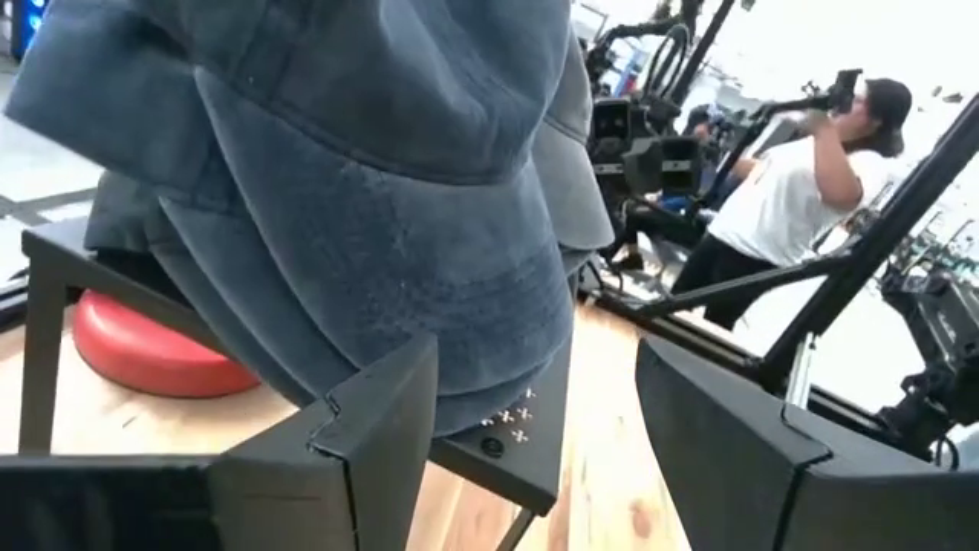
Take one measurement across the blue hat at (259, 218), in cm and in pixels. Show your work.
Actual size: about 18.8 cm
Edge pixels: (89, 218), (549, 218)
Size in pixels = 549 - 89 = 460 px
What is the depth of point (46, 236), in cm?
18.6
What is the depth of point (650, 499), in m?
0.438
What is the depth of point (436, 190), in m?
0.182
